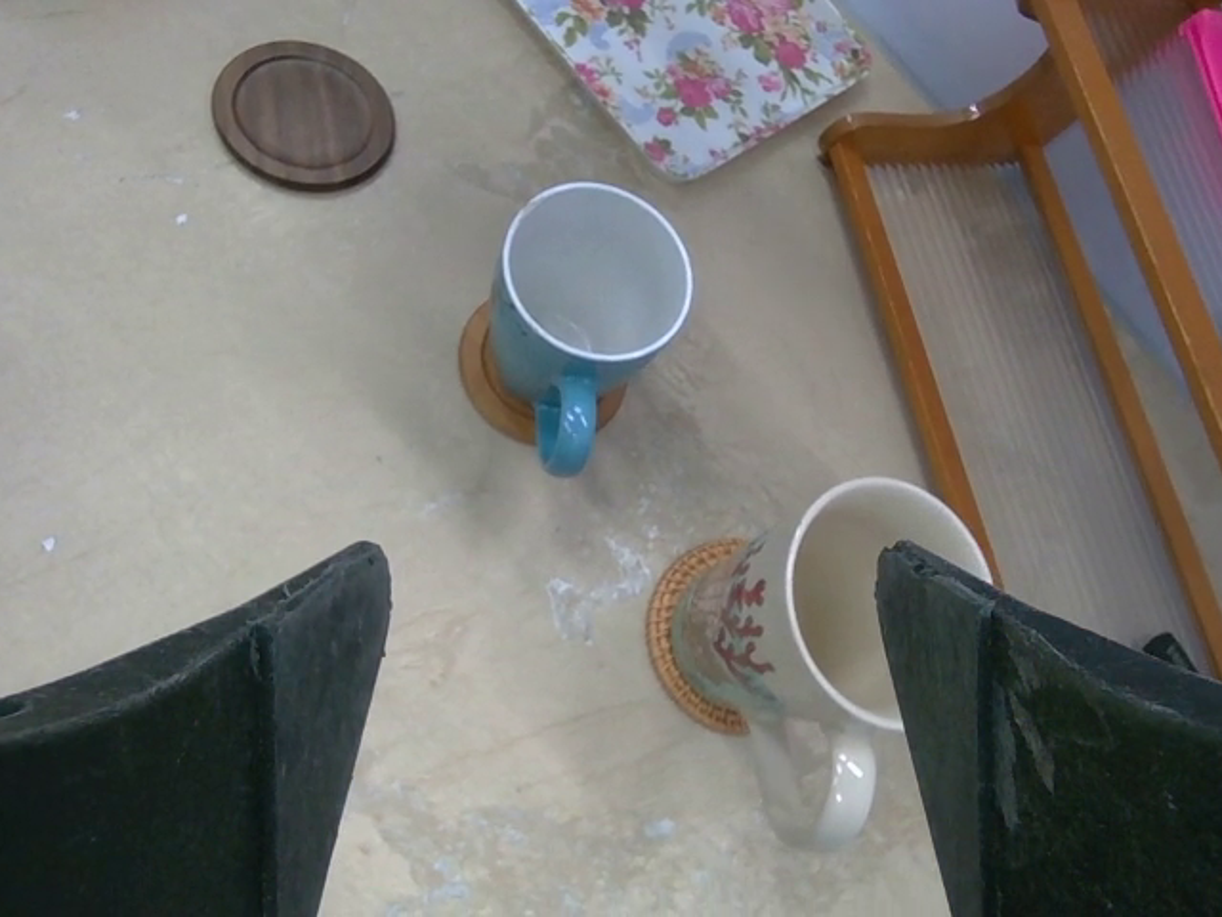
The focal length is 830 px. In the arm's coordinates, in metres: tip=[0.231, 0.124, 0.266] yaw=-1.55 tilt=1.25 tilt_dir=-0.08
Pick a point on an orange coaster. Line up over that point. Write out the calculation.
Orange coaster: pixel (674, 587)
Spot straight below the gripper: (463, 684)
Offset right in the image ~ 0.103 m
Offset up in the image ~ 0.052 m
Image right, in the arm's axes = (cos(yaw), sin(yaw)) = (cos(-1.55), sin(-1.55)) = (0.021, -1.000)
Image up, in the arm's axes = (-sin(yaw), cos(yaw)) = (1.000, 0.021)
Move = offset right * image right + offset up * image up = 0.103 * (0.021, -1.000) + 0.052 * (1.000, 0.021) = (0.054, -0.102) m
Target = tip + move = (0.231, 0.124) + (0.054, -0.102) = (0.285, 0.022) m
Length of the move = sqrt(0.054**2 + (-0.102)**2) = 0.115 m
Lined up before the move (within 0.02 m)? 0.115 >= 0.02, so no
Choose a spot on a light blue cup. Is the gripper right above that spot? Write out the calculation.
Light blue cup: pixel (594, 272)
Spot straight below the gripper: (463, 684)
Offset right in the image ~ 0.037 m
Offset up in the image ~ 0.178 m
Image right, in the arm's axes = (cos(yaw), sin(yaw)) = (cos(-1.55), sin(-1.55)) = (0.021, -1.000)
Image up, in the arm's axes = (-sin(yaw), cos(yaw)) = (1.000, 0.021)
Move = offset right * image right + offset up * image up = 0.037 * (0.021, -1.000) + 0.178 * (1.000, 0.021) = (0.179, -0.033) m
Target = tip + move = (0.231, 0.124) + (0.179, -0.033) = (0.410, 0.091) m
Length of the move = sqrt(0.179**2 + (-0.033)**2) = 0.182 m
Lined up (within 0.02 m)? 0.182 >= 0.02, so no
